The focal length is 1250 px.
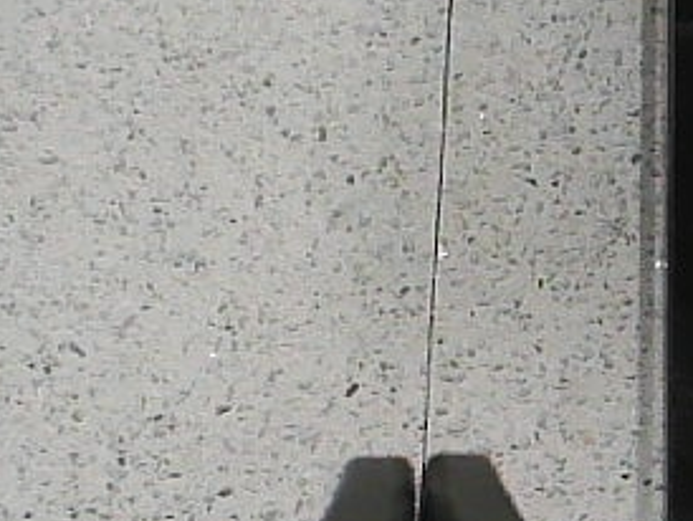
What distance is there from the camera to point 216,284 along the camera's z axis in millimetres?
322

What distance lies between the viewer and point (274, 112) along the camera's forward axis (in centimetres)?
33.6

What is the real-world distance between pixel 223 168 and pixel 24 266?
5.6 centimetres

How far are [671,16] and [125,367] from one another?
0.572 feet

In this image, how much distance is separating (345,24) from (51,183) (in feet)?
0.292

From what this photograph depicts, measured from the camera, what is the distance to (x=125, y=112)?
1.103 feet

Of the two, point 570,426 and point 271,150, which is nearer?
point 570,426

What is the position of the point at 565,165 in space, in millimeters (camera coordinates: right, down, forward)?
(58, -25, 330)

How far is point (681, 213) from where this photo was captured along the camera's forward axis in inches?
12.76

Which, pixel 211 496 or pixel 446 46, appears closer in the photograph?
pixel 211 496

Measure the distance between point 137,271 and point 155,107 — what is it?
4.6 centimetres

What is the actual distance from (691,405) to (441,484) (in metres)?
0.216

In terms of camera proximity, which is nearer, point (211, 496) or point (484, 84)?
point (211, 496)

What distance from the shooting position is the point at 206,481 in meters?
0.307

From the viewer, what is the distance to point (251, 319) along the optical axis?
31.9 cm

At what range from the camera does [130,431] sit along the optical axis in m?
0.311

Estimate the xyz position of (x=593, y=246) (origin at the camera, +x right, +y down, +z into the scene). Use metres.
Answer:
(0.064, -0.004, 0.323)

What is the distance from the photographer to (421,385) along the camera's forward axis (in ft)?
1.027

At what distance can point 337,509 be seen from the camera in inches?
4.06

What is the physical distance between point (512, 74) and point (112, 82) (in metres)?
0.107

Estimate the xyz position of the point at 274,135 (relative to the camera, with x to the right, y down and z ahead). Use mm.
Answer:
(-19, -33, 334)
